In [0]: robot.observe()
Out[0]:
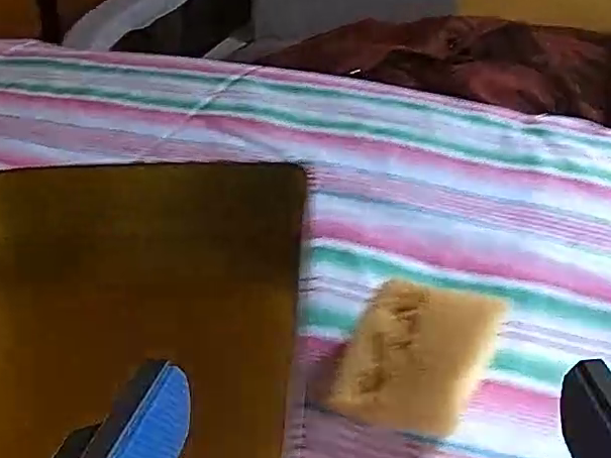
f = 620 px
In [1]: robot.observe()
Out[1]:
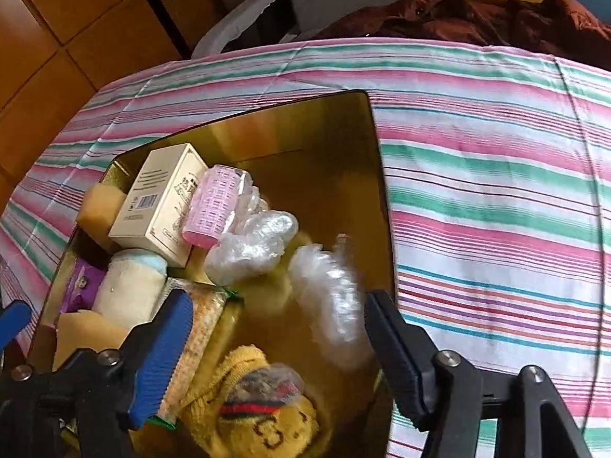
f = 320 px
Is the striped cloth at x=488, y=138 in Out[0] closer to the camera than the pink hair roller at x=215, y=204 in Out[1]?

Nope.

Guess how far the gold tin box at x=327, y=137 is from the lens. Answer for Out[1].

26.3 centimeters.

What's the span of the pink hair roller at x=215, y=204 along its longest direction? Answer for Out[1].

7.0 centimeters.

